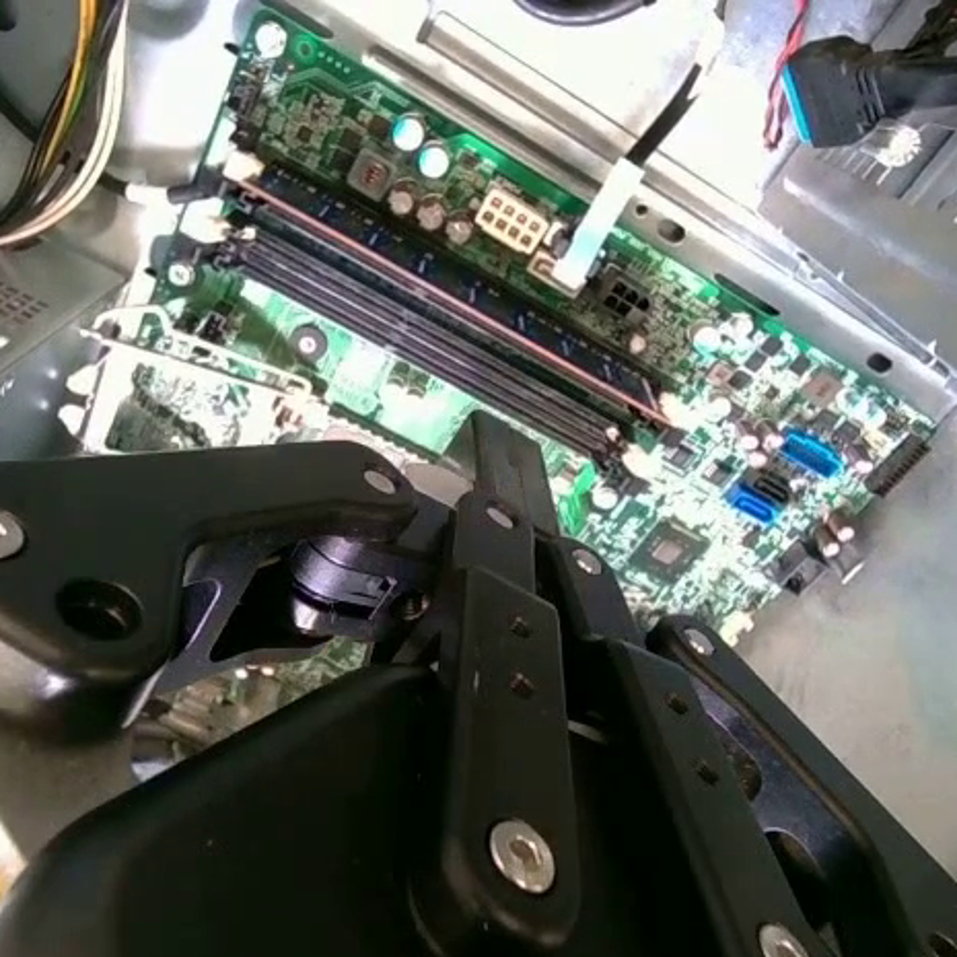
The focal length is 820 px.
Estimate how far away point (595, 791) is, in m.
0.08
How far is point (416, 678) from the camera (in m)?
0.09
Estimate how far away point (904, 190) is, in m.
0.17
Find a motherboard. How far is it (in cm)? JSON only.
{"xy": [365, 293], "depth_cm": 24.6}
